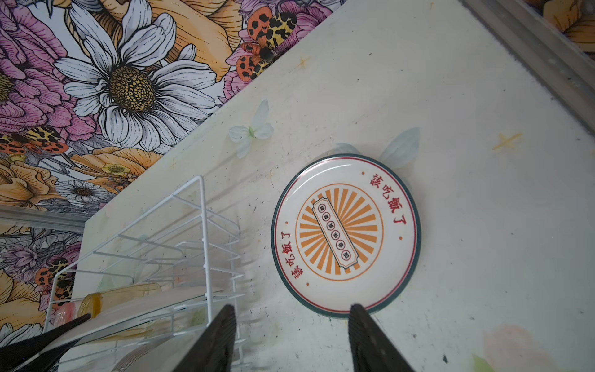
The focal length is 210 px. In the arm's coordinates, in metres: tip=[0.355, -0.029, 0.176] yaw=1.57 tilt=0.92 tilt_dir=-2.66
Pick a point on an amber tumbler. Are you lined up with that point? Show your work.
Amber tumbler: pixel (96, 299)
Spot straight below the gripper: (366, 289)
Offset right in the image ≈ -0.366 m
Offset up in the image ≈ -0.019 m
Image right, in the arm's axes = (cos(yaw), sin(yaw)) = (cos(1.57), sin(1.57)) = (0.001, 1.000)
Image up, in the arm's axes = (-sin(yaw), cos(yaw)) = (-1.000, 0.001)
Move = offset right × image right + offset up × image up = -0.366 × (0.001, 1.000) + (-0.019) × (-1.000, 0.001) = (0.019, -0.366) m
Target = tip + move = (0.355, -0.029) + (0.019, -0.366) = (0.374, -0.395) m
Distance to move = √(0.019² + (-0.366)²) = 0.366 m
Lined up (within 0.02 m)? 0.366 ≥ 0.02, so no
